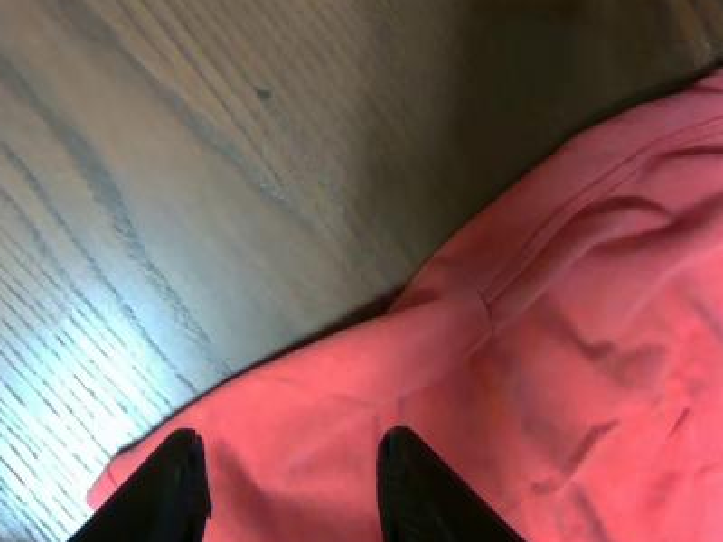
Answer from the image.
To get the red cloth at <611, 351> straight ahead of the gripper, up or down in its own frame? down
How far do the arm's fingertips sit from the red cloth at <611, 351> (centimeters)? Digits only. 22.6
